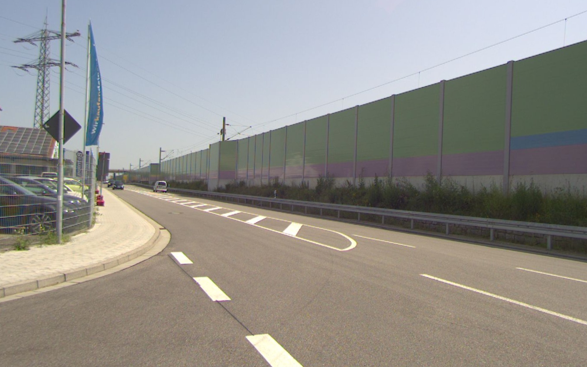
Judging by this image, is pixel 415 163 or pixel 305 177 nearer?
pixel 415 163

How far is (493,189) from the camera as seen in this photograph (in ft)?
60.2

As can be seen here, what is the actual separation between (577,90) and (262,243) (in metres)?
12.9

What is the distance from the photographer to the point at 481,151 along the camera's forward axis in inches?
767

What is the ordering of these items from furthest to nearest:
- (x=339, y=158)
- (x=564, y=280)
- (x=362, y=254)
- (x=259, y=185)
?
1. (x=259, y=185)
2. (x=339, y=158)
3. (x=362, y=254)
4. (x=564, y=280)

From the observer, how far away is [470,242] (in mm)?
13738

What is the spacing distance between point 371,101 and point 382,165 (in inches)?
163

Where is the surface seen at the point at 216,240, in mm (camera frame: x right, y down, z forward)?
(-2073, 1475, 11429)

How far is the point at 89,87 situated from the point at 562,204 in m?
18.6

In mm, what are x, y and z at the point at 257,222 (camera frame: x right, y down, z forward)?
(-1410, 1441, 16507)

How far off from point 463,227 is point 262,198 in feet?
66.7

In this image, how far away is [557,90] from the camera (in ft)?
54.3

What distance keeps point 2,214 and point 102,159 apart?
55.4ft

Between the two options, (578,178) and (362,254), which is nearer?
(362,254)

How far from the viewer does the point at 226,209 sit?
76.1 feet

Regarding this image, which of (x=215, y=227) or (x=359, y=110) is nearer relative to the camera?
(x=215, y=227)

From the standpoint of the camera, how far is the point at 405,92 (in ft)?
79.0

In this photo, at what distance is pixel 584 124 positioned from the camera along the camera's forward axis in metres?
15.6

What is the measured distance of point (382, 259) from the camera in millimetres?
9113

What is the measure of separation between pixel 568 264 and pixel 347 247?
4726 mm

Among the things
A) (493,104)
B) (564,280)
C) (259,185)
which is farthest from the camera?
(259,185)

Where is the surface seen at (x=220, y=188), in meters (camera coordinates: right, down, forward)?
(-8.80, 0.61, 50.83)

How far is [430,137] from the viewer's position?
22211 millimetres
